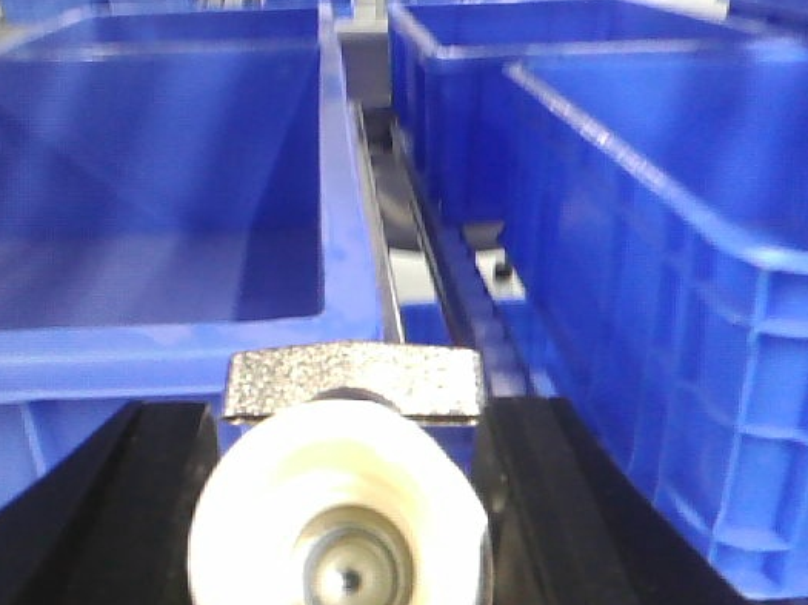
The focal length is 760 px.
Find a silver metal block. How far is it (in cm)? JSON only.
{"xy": [354, 381], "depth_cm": 10.6}
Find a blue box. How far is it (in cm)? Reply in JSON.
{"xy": [91, 359], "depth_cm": 21.9}
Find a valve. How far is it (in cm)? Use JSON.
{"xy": [339, 519], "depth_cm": 9.1}
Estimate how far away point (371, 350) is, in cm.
10.9
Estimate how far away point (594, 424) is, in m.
0.453
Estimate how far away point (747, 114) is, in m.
0.662
